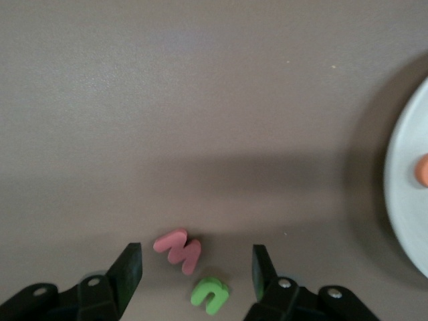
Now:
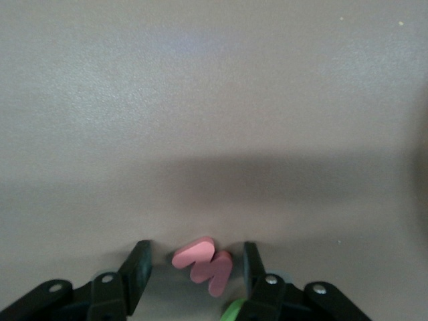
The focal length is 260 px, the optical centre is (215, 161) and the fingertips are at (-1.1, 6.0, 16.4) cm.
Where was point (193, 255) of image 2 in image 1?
[170, 242]
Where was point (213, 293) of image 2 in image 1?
[186, 272]
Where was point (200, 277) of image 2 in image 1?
[176, 259]
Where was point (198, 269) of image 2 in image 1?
[174, 253]
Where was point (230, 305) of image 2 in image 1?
[199, 281]
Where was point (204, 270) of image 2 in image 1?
[178, 254]
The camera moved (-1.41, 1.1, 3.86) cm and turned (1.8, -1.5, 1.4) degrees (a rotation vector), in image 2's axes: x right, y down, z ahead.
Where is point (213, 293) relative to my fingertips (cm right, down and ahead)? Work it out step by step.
Match in image 1: (186, 272)
Lens distortion: small
Without the rotation = (186, 272) rotated by (-1.8, 1.5, -1.4) degrees = (195, 282)
Shift in x = 195 - 213 = -18 px
Pixels from centre = 195 - 215 = -20 px
Depth = (focal length * move right - pixels from centre * move ahead) / shift = (260 * (-1.41) - (-20) * 3.86) / (-18) = (-366.6 - (-77.2)) / (-18) = -289.4 / (-18) = 16.1 cm
Right of the camera = (x - centre x) * depth / focal length = (213 - 215) * 16.1 / 260 = -0.1 cm
Down from the camera = (y - centre y) * depth / focal length = (293 - 161) * 16.1 / 260 = 8.2 cm
Offset = (right, down, depth) - fingertips = (-0.1, 8.2, 16.1) - (-1.1, 6.0, 16.4) = (1.0, 2.2, -0.3) cm
If I closed now, would that point be between the fingertips? no
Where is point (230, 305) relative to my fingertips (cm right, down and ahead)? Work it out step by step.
Match in image 1: (199, 281)
Lens distortion: small
Without the rotation = (199, 281) rotated by (-1.8, 1.5, -1.4) degrees = (209, 291)
Shift in x = 209 - 230 = -21 px
Pixels from centre = 209 - 215 = -6 px
Depth = (focal length * move right - pixels from centre * move ahead) / shift = (260 * (-1.41) - (-6) * 3.86) / (-21) = (-366.6 - (-23.16)) / (-21) = -343.44 / (-21) = 16.4 cm
Right of the camera = (x - centre x) * depth / focal length = (230 - 215) * 16.4 / 260 = 0.9 cm
Down from the camera = (y - centre y) * depth / focal length = (305 - 161) * 16.4 / 260 = 9.1 cm
Offset = (right, down, depth) - fingertips = (0.9, 9.1, 16.4) - (-1.1, 6.0, 16.4) = (2.0, 3.1, 0.0) cm
If I closed now, would that point be between the fingertips? no
